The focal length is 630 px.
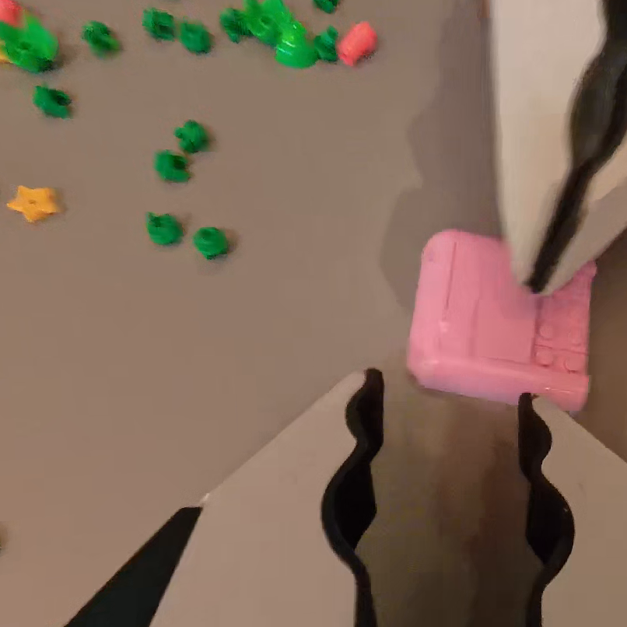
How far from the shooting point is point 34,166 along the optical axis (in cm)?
19.8

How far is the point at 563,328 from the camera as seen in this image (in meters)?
0.163

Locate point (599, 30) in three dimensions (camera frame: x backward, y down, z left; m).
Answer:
(-0.125, -0.053, -0.057)

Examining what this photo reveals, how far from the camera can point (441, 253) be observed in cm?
17.3

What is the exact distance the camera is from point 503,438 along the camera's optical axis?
0.156 meters

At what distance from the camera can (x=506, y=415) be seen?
0.521 ft

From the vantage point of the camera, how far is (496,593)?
0.136 m

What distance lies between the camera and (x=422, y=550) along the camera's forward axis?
14.3 cm

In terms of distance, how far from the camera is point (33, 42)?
0.689 ft

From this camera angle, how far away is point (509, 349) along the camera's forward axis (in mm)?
158
